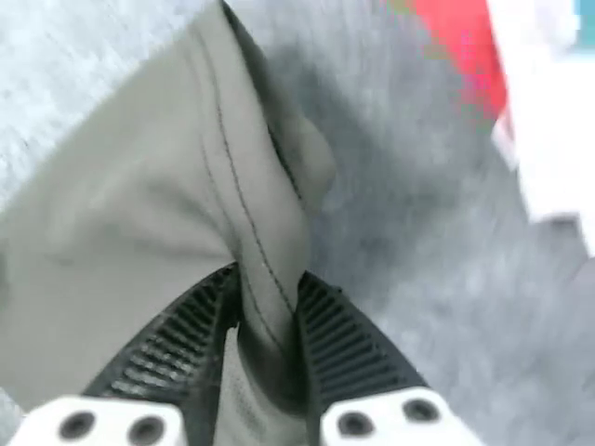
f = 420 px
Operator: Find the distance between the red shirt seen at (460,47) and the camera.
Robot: 6 inches
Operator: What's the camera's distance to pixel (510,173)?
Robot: 6 inches
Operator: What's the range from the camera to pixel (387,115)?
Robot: 7 inches
